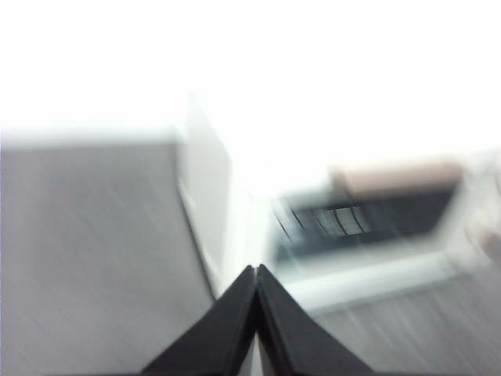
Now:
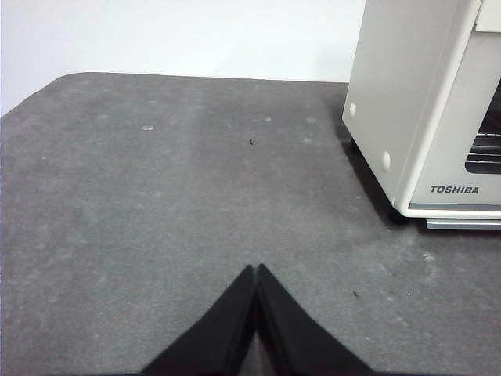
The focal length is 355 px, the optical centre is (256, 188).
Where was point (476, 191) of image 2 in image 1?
hidden
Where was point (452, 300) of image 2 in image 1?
out of view
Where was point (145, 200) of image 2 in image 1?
out of view
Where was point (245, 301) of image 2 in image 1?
on the gripper
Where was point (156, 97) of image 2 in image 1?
out of view
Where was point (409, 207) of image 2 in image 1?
hidden
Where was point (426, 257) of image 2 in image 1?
hidden
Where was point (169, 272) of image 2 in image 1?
out of view
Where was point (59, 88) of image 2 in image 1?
out of view
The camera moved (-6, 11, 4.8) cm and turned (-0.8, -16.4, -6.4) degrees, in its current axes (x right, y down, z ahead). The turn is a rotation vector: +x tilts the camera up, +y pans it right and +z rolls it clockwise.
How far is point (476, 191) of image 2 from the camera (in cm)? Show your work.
In image 1: hidden, so can't triangulate
Depth by eye ≈ 29.8 cm
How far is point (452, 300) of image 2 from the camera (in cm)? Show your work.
In image 1: out of view, so can't triangulate
Depth by eye ≈ 26.7 cm
